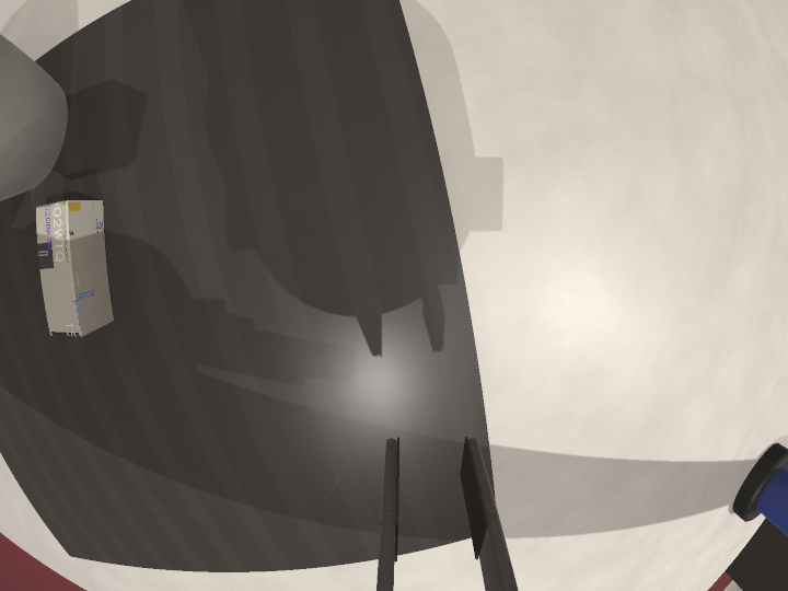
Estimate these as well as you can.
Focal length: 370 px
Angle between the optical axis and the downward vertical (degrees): 13
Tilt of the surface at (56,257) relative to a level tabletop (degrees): 0
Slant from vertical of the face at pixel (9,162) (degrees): 11
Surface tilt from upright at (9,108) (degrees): 9
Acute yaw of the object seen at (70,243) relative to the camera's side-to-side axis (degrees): 90
